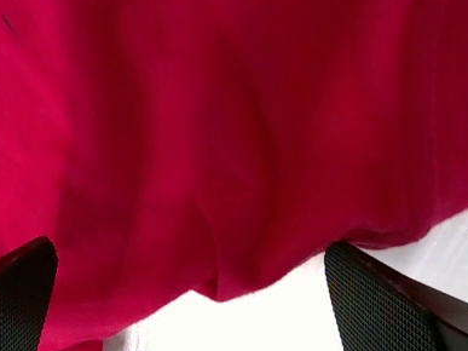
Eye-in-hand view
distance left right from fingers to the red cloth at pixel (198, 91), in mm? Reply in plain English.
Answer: In the left-right direction, the red cloth is displaced from the claw by 3 millimetres to the right.
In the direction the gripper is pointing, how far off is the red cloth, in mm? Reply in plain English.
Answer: Along the tool axis, the red cloth sits beyond the tool tip by 19 millimetres.
